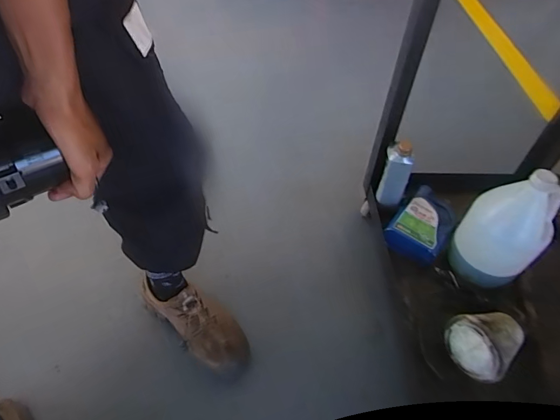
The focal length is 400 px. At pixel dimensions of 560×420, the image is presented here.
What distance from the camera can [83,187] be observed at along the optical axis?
41.6 centimetres

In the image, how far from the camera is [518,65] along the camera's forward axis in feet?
5.577

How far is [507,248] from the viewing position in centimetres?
85.4

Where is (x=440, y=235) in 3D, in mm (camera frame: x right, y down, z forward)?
(409, 64, 1020)

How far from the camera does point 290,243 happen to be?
1.091 meters

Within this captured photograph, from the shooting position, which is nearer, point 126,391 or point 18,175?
point 18,175

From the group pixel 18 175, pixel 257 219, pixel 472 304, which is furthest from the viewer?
pixel 257 219

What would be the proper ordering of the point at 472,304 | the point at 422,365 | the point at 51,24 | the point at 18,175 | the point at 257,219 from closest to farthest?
the point at 51,24 → the point at 18,175 → the point at 422,365 → the point at 472,304 → the point at 257,219

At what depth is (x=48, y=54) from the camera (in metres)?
0.354

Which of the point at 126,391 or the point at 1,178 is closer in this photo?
the point at 1,178

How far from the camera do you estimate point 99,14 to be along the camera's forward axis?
0.376m

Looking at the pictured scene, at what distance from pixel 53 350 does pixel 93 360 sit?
0.082 m

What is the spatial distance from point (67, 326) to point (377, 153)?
798 mm

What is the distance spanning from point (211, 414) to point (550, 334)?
29.51 inches

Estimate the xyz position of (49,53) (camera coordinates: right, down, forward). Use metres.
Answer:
(-0.203, -0.138, 0.354)

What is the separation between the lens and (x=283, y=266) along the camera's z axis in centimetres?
102.6

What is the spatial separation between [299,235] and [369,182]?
23.9 cm

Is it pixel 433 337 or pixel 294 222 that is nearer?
pixel 433 337

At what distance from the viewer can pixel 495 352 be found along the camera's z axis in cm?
74.9

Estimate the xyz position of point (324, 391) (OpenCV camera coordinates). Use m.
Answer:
(0.091, 0.367, 0.811)

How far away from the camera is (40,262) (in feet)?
2.863

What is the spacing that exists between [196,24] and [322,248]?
1968mm

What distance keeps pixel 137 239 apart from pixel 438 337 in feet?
2.112
